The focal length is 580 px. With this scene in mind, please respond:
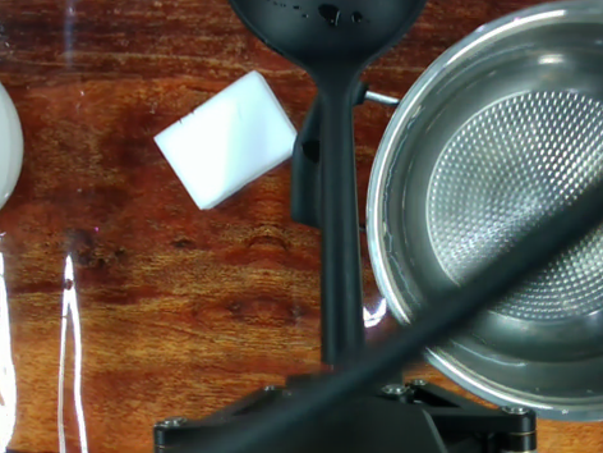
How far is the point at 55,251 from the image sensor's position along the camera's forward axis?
0.538 metres

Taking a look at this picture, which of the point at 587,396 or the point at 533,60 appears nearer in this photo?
the point at 587,396

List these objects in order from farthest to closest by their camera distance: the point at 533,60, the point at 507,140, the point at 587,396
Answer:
the point at 507,140 > the point at 533,60 > the point at 587,396

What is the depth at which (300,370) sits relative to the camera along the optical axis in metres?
0.513

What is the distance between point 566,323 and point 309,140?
0.860ft

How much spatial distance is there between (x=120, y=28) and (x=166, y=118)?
0.275 ft

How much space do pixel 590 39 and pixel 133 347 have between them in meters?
0.451

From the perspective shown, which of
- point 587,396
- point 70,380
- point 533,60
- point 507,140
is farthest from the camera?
point 70,380

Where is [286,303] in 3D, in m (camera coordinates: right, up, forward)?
(-0.013, -0.068, 0.510)

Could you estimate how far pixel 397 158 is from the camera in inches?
16.22

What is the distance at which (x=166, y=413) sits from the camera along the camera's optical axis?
1.759 feet

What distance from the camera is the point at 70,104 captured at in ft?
1.717

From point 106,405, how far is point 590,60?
50.3cm

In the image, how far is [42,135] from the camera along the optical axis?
0.530m

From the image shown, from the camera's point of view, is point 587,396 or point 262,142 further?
point 262,142

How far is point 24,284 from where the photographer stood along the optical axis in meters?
0.545

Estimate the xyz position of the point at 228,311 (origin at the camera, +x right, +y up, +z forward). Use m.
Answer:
(-0.065, -0.076, 0.519)

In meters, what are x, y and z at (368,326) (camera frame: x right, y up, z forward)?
(0.058, -0.087, 0.497)

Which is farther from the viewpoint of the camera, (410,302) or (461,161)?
(461,161)

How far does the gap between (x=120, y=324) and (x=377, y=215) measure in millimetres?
272

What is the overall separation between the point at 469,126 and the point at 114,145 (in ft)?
0.998

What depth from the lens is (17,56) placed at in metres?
0.527

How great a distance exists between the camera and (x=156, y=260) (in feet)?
1.720
